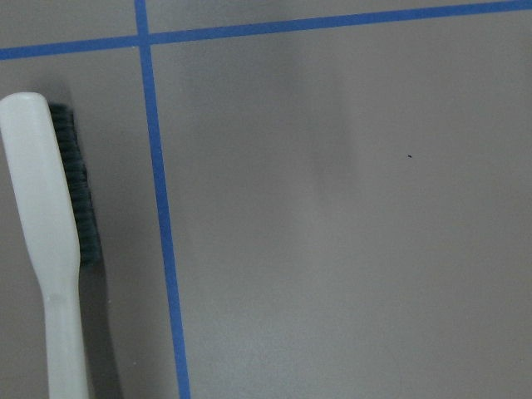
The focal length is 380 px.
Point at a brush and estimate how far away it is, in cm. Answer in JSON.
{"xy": [46, 166], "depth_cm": 29.1}
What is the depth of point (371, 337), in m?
0.357
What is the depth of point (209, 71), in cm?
35.3
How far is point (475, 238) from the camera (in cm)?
36.4
